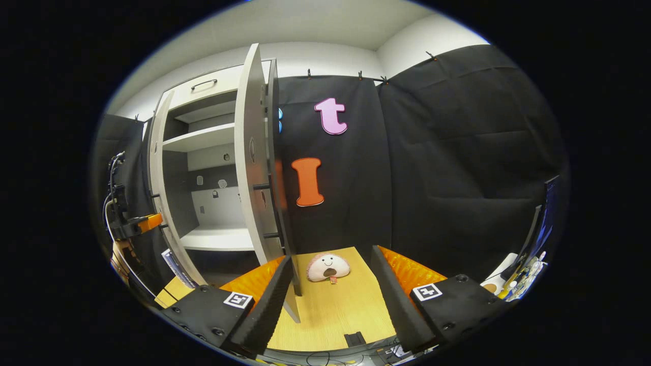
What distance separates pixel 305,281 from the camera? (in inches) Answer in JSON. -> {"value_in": 28.6}
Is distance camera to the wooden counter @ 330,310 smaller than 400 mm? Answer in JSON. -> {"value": false}
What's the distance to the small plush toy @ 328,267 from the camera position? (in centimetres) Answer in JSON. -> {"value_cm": 71.7}
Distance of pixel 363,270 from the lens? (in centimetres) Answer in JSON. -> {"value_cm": 79.7}
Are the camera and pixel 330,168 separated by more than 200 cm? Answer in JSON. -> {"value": false}
